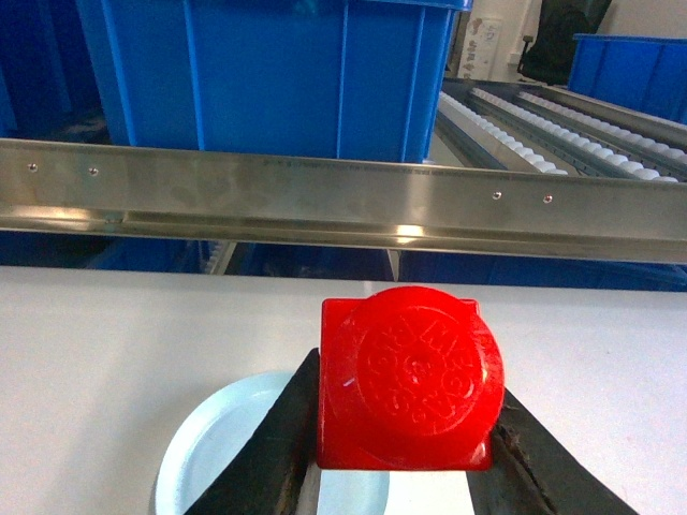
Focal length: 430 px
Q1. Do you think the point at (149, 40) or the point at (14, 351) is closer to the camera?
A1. the point at (149, 40)

